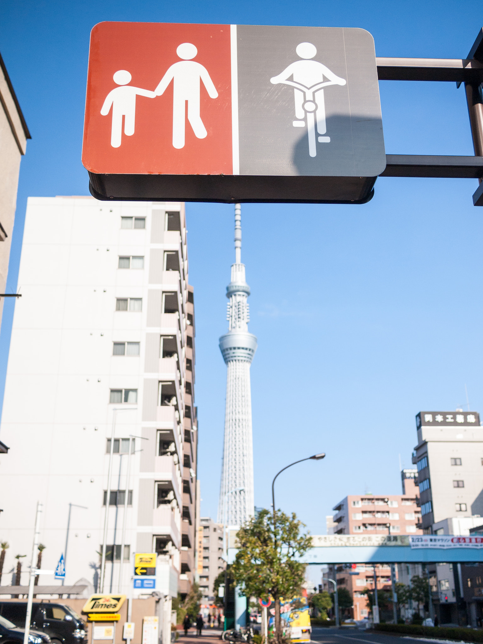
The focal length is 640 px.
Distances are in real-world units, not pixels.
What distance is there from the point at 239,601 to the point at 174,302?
30.8 m

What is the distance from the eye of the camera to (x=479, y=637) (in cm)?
3922

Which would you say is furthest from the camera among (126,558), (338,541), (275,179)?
(338,541)

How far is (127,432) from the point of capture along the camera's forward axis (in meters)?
39.8

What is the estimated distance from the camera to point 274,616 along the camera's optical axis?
38469mm

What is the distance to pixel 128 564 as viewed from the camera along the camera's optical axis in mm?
36250

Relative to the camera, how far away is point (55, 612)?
22969 mm

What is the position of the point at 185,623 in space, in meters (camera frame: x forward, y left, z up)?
(51.31, 4.51, -24.30)

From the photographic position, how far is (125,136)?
168 inches

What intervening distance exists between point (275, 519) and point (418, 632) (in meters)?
23.6

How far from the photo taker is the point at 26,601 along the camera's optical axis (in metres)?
25.3

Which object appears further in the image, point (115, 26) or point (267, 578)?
point (267, 578)

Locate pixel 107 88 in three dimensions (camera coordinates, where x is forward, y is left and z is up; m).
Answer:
(4.41, 0.93, 1.62)

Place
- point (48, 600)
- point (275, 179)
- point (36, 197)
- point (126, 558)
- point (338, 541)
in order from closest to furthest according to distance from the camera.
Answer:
point (275, 179) < point (48, 600) < point (126, 558) < point (36, 197) < point (338, 541)

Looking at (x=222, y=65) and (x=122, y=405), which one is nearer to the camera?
(x=222, y=65)

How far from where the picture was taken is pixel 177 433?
46.3m

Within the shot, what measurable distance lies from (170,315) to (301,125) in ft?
127

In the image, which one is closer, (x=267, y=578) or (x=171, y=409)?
(x=267, y=578)

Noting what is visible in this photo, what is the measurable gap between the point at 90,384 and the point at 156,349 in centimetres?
479

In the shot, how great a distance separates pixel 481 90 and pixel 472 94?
101 mm

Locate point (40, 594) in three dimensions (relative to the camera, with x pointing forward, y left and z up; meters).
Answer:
(32.50, 10.30, -13.91)

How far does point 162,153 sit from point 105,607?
27.5 meters

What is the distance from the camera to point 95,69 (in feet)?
14.7
